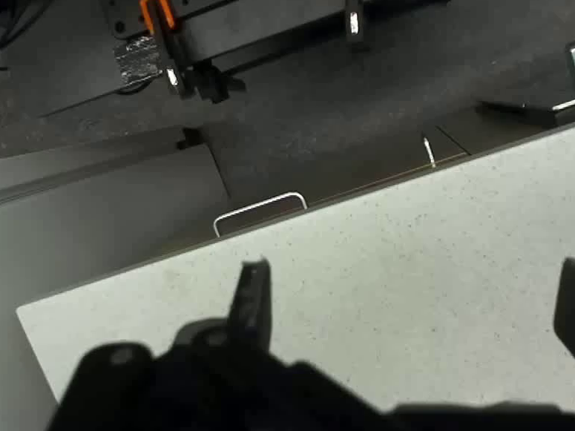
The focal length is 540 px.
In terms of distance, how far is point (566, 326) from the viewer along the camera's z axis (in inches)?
5.95

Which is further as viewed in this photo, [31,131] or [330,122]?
[31,131]

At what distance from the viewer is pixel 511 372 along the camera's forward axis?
449 mm

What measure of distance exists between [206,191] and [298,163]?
236 mm

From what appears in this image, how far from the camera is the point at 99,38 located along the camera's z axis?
20.36 inches

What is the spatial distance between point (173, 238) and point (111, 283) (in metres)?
0.445

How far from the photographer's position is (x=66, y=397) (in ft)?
0.325

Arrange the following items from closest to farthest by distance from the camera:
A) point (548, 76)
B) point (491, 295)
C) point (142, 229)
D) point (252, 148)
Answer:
1. point (491, 295)
2. point (142, 229)
3. point (548, 76)
4. point (252, 148)

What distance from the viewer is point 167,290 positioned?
49.5cm

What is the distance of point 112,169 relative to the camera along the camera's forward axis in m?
0.899

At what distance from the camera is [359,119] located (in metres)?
1.264

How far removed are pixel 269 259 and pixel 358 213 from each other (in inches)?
3.43

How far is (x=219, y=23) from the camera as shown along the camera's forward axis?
49.3 centimetres

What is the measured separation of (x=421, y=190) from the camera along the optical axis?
1.405 feet

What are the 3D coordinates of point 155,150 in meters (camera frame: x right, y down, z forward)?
(-0.263, -0.130, 1.096)

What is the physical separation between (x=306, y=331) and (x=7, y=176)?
0.428 metres

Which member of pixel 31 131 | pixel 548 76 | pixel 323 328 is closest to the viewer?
pixel 323 328

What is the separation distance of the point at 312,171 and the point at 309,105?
15.7 centimetres

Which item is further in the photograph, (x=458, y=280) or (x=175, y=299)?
(x=175, y=299)

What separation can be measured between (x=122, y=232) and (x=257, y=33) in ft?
1.516

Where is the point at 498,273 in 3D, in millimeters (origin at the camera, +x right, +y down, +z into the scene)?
(169, 47, 432)

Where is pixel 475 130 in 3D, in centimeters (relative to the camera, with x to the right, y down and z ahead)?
(30.7, -13.8, 87.9)

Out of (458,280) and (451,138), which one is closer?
(458,280)
